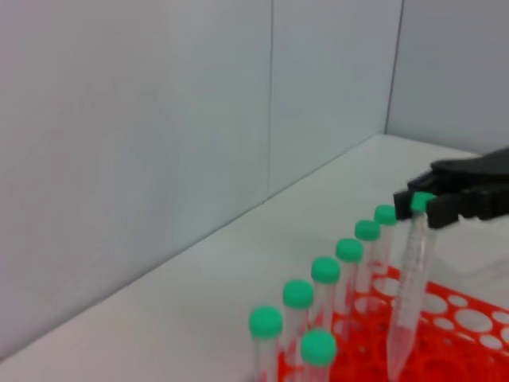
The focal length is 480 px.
**Where along the depth axis is the test tube rack, counting from the camera? Round it.**
38 centimeters

**Estimate the green cap at [319, 342]'s real width, not how big it looks in the image. Round it.**
2 centimeters

